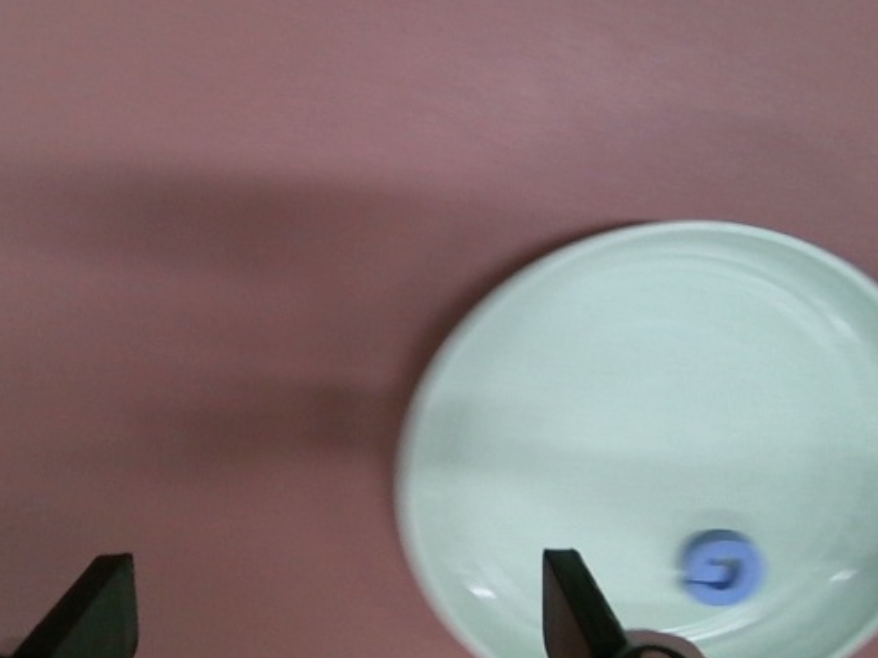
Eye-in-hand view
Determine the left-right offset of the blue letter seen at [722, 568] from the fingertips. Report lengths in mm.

146 to the right

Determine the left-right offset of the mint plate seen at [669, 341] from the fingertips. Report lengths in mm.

120 to the right

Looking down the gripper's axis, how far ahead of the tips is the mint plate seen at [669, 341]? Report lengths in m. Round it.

0.10

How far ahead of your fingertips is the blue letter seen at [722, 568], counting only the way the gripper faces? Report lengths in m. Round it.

0.10

